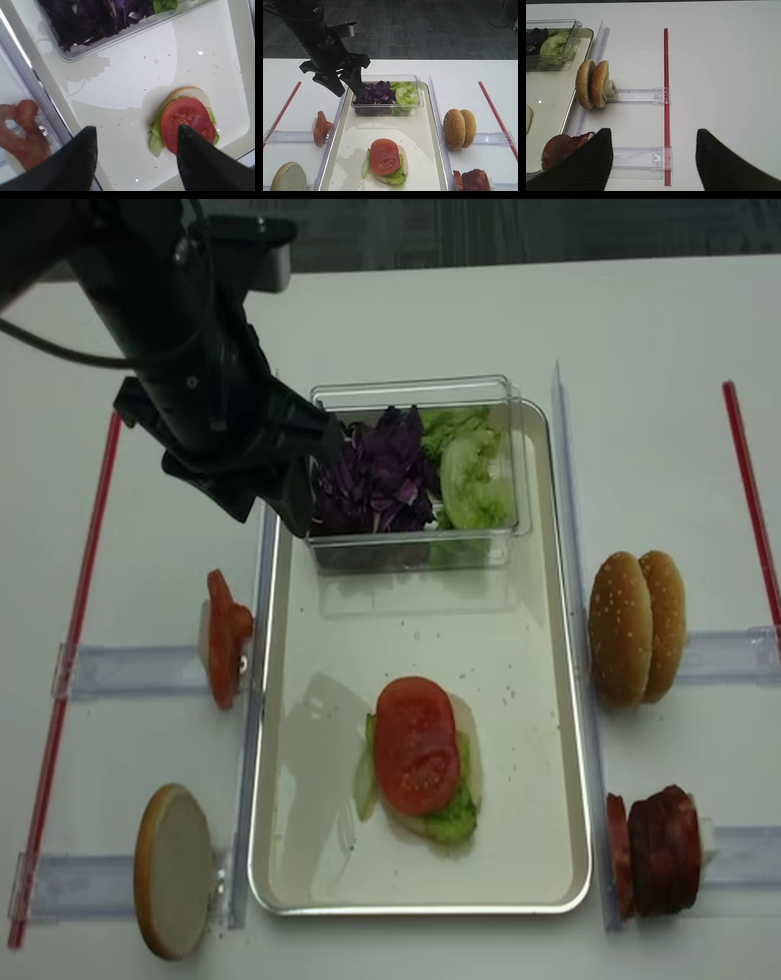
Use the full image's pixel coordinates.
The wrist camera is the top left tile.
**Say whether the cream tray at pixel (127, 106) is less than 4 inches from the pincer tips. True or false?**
false

